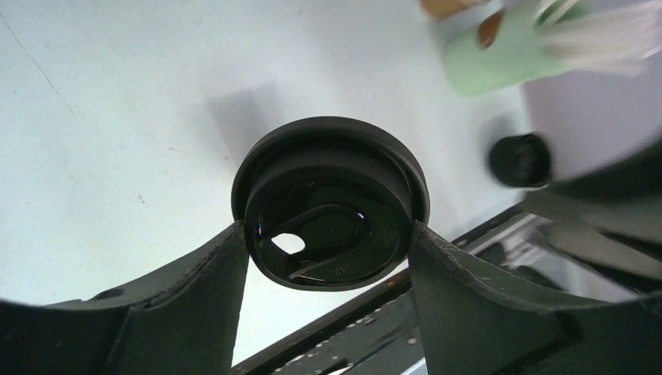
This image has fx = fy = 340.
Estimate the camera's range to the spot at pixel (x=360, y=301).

roughly 495 millimetres

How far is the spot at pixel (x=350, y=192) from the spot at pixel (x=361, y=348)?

roughly 434 millimetres

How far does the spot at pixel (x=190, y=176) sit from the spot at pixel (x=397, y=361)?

roughly 407 millimetres

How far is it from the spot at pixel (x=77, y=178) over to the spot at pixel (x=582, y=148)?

roughly 787 millimetres

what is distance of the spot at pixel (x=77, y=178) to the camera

roughly 353 millimetres

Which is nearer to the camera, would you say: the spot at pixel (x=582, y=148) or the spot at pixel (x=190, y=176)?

the spot at pixel (x=190, y=176)

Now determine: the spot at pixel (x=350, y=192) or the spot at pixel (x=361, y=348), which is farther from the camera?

the spot at pixel (x=361, y=348)

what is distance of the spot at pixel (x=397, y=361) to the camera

roughly 516 millimetres

